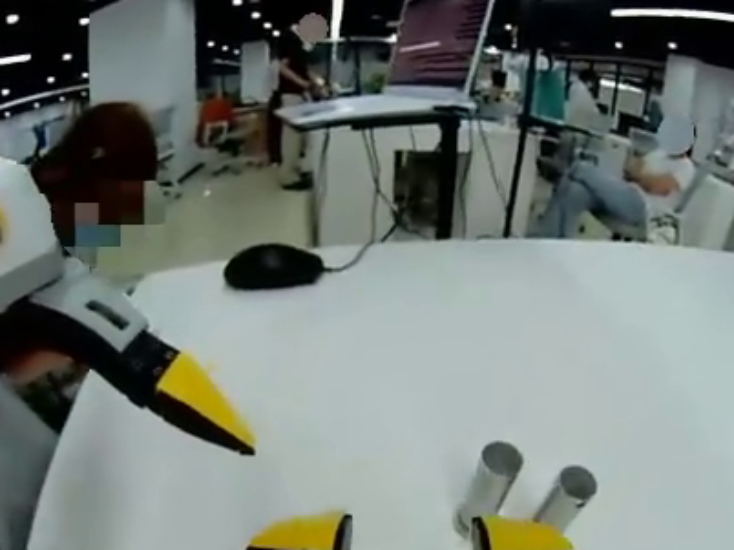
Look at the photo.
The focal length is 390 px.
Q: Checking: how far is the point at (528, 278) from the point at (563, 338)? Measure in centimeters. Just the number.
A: 11.7
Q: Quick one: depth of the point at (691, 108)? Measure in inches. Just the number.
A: 140.8
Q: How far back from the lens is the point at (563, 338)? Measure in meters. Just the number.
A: 0.321
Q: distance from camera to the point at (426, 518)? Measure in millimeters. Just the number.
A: 179
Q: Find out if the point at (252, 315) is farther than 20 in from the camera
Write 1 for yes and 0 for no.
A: 0
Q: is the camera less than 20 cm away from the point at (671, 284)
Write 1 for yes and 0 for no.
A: 0
